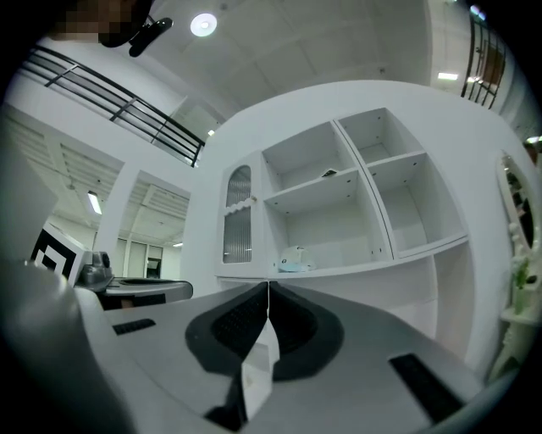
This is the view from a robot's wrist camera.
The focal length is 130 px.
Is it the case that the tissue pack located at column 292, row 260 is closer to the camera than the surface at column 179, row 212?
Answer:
yes
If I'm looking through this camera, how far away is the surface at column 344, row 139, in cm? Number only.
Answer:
42.7
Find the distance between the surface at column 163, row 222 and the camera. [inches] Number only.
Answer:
104.7
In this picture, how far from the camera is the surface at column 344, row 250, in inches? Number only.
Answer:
20.5
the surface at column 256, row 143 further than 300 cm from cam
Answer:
no
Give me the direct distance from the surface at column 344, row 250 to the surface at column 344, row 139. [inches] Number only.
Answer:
18.6
